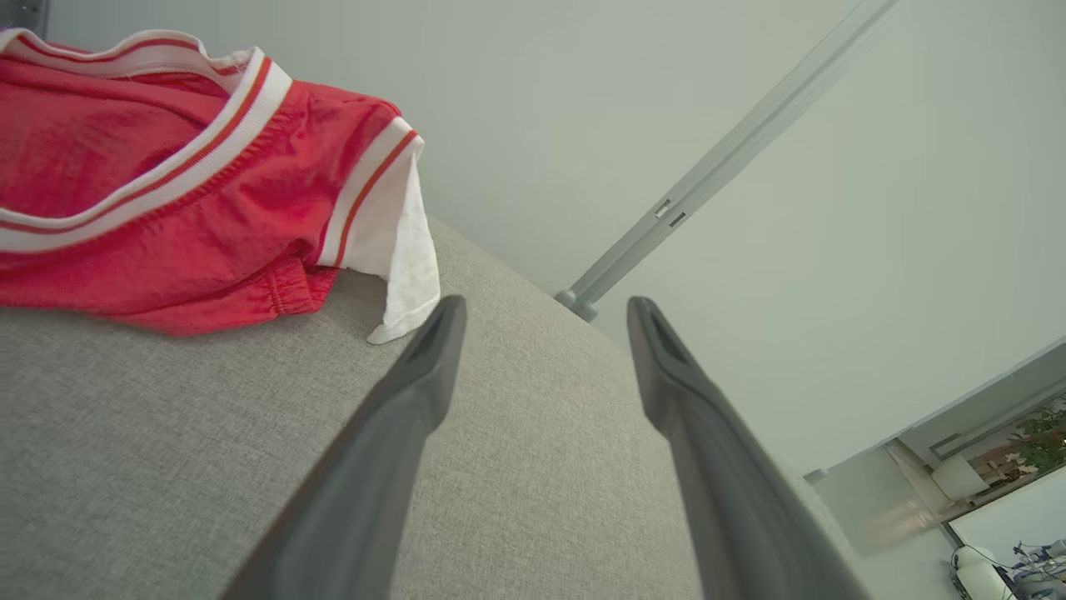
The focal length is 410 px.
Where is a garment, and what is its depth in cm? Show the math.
Location: (209, 180)
Edge pixels: (213, 330), (224, 58)
Apparent size = sqrt((224 - 213)^2 + (330 - 58)^2) = 272 px
Actual size: about 12.2 cm
Distance from the camera = focal length * actual size / apparent size = 410 * 12.2 / 272 = 18.4 cm
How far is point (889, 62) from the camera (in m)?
0.549
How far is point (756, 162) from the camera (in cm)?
63.7
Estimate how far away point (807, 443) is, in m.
1.028
